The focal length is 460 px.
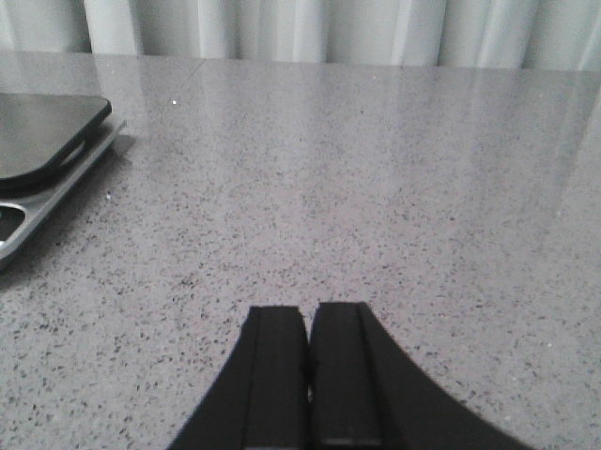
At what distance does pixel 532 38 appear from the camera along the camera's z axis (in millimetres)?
663

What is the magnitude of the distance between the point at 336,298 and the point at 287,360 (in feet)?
0.493

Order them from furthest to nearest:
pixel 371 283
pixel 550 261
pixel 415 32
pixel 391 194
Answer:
pixel 415 32 → pixel 391 194 → pixel 550 261 → pixel 371 283

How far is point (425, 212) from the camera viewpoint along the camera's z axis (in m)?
0.309

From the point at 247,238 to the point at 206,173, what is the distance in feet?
0.302

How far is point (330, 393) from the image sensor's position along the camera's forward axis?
80 mm

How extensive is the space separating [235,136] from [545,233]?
0.255 metres

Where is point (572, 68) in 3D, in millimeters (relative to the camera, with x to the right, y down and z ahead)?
(394, -209, 669)

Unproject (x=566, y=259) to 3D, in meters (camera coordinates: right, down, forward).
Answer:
(0.156, 0.026, 0.270)

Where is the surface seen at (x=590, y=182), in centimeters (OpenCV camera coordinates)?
(22.3, -2.4, 35.6)

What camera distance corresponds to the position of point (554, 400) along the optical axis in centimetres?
18.7

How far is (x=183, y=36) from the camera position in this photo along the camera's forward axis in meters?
0.683

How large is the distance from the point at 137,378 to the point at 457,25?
63.9 centimetres

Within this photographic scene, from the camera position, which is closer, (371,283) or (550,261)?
(371,283)

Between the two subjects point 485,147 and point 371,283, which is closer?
point 371,283

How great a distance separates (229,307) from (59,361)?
2.93 inches

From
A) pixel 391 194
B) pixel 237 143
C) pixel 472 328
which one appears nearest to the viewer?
pixel 472 328

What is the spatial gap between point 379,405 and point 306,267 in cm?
17.8

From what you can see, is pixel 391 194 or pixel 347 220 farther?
pixel 391 194

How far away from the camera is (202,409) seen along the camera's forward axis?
0.241ft

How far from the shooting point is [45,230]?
27.5cm

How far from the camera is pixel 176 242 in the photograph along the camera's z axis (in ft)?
0.883

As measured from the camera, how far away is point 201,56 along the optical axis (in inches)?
26.00
